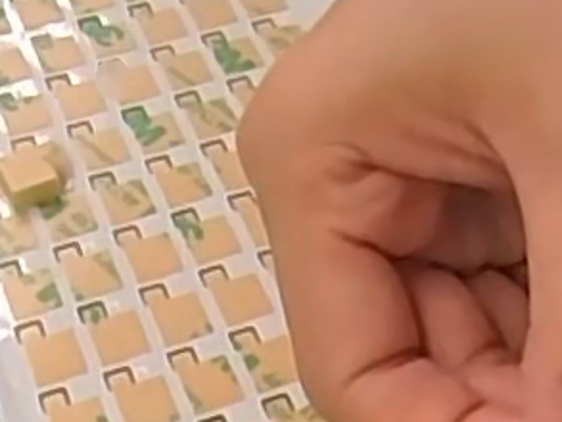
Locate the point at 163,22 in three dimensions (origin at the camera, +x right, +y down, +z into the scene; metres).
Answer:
(-0.026, -0.042, 0.264)

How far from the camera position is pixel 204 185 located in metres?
0.235

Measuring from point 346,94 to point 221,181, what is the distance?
0.218ft

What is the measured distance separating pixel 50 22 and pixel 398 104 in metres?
0.114

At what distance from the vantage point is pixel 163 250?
8.89 inches

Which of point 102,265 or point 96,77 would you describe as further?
point 96,77

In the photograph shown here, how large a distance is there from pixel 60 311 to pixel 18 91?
58 mm

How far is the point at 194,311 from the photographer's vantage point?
0.217 meters

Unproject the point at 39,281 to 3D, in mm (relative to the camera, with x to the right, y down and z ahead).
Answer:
(-45, 13, 218)

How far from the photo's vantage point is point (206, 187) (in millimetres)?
235

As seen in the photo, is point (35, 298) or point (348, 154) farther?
point (35, 298)

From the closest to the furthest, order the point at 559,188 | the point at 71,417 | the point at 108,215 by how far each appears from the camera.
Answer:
1. the point at 559,188
2. the point at 71,417
3. the point at 108,215

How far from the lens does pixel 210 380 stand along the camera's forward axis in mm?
209

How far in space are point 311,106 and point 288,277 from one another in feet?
0.084

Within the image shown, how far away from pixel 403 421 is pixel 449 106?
46mm

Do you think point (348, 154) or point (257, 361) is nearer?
point (348, 154)

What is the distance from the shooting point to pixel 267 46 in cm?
26.1

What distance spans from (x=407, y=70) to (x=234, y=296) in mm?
65

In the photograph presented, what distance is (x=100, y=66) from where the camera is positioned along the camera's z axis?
254mm

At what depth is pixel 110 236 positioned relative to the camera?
8.88 inches

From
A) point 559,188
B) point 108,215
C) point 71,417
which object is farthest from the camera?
point 108,215

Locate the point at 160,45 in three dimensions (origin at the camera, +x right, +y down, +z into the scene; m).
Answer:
(-0.027, -0.037, 0.260)

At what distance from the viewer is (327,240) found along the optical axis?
0.176m
